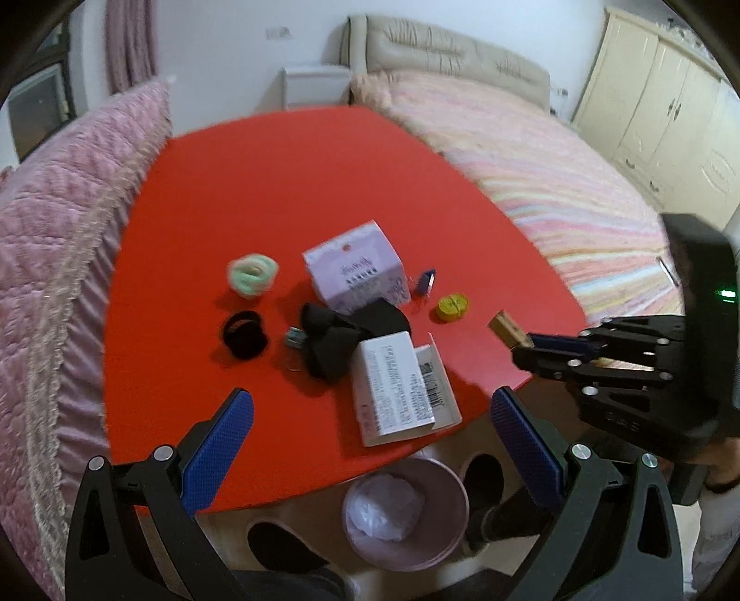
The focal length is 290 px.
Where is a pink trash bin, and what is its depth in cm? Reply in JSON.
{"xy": [407, 513], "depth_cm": 50.8}
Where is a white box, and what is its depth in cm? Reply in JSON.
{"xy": [398, 389], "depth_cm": 17.1}
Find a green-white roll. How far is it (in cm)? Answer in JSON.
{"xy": [252, 275], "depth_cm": 22.0}
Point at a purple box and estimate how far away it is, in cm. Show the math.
Position in the image: (356, 273)
Opposite edges: (318, 294), (399, 257)
Span in pixels = sqrt((399 - 318)^2 + (294 - 257)^2) = 89 px
True span ≈ 6.6 cm
Depth = focal length * true span / span in pixels = 290 * 6.6 / 89 = 21.5 cm
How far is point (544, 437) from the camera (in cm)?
7.1
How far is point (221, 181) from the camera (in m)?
0.346
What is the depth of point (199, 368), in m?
0.197
